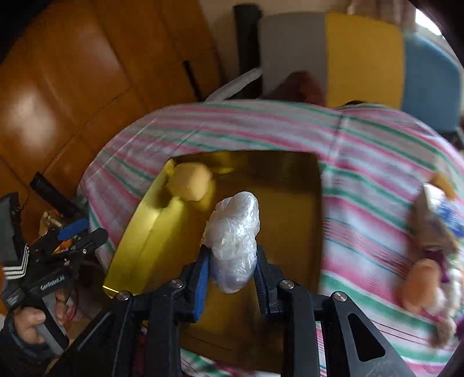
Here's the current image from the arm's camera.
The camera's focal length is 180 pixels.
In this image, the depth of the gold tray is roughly 9 inches.
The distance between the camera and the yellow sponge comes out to 11 inches.
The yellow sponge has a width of 3 inches.
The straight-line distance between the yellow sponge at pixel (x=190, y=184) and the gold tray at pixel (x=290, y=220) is 6 inches.
